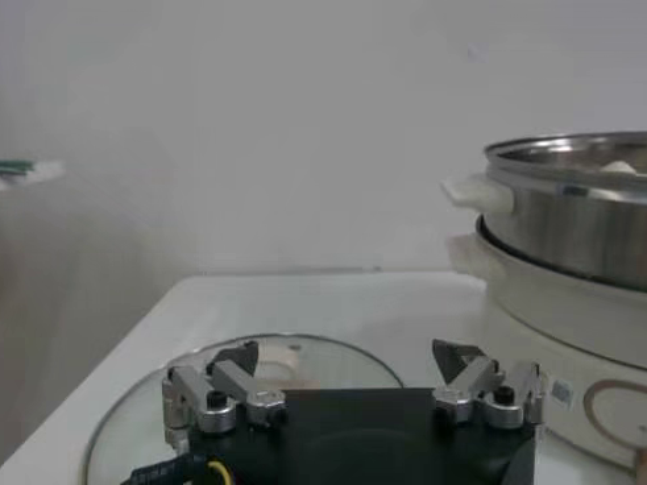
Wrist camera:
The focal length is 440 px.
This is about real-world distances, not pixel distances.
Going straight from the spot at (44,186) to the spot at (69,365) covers 34.6 centimetres.
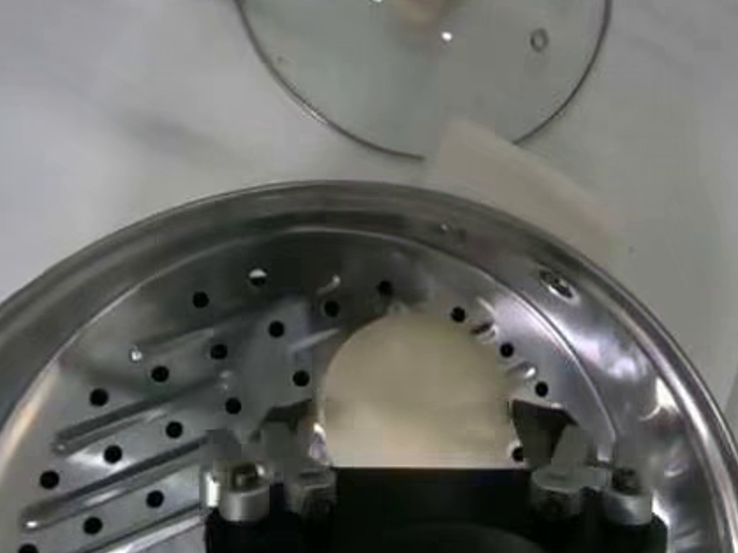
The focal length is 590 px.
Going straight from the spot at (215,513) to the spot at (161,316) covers 12.5 centimetres.
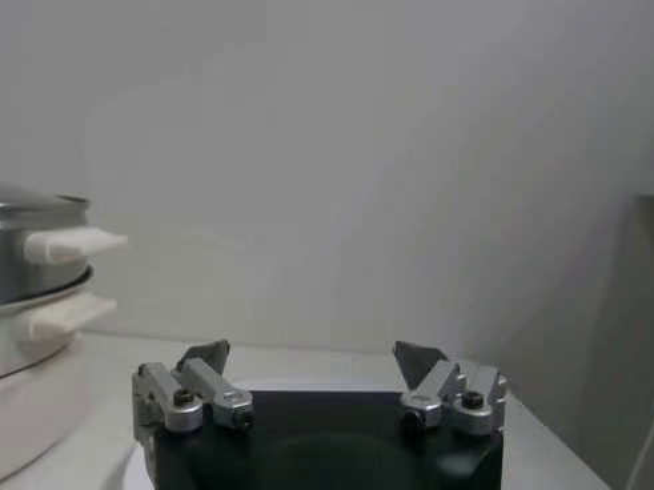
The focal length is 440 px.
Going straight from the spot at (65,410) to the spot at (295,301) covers 34.8 centimetres.
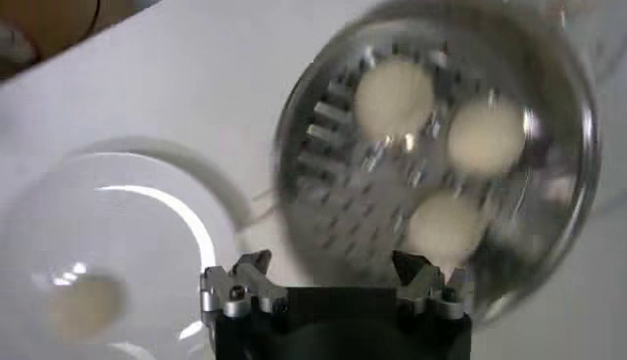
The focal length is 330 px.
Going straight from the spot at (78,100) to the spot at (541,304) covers 69.9 centimetres.
